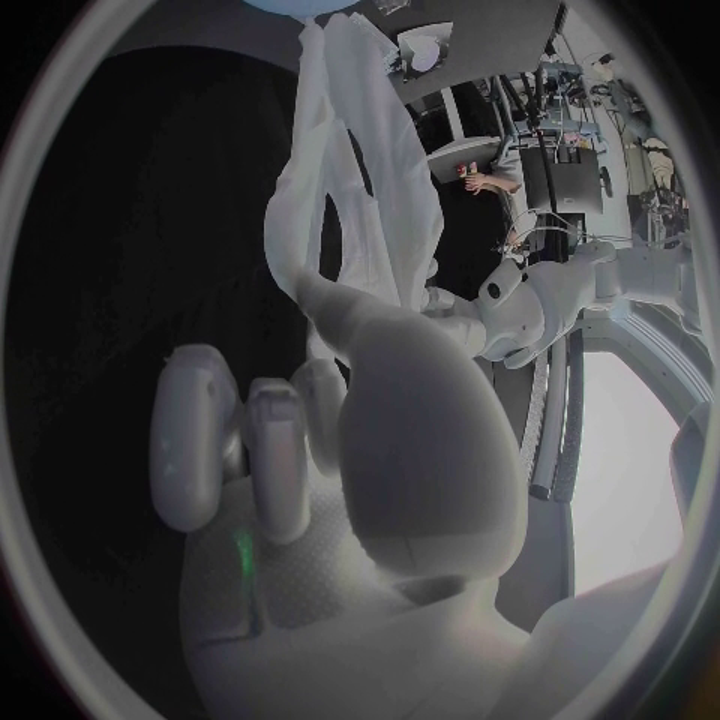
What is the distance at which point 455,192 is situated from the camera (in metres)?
1.797

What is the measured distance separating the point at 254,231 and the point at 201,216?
160 millimetres

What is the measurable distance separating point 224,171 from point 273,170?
0.608 feet

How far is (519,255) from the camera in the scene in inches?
55.14

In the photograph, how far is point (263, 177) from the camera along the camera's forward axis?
50.6 centimetres

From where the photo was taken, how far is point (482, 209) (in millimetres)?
1666

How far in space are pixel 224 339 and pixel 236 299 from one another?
0.094m

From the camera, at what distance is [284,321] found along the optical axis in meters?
0.608

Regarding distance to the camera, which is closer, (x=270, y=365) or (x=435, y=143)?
(x=270, y=365)

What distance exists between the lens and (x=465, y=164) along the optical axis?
1249 mm

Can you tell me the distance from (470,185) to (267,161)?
168.7 cm

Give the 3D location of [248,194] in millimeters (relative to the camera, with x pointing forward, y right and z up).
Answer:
(474, -312, 388)

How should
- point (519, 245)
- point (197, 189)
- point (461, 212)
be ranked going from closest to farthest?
point (197, 189), point (519, 245), point (461, 212)

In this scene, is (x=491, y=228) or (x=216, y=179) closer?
(x=216, y=179)

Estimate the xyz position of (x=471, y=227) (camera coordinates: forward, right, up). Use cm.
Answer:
(183.3, 128.9, 115.9)

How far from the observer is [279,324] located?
1.947ft

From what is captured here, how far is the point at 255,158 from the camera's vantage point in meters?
0.471
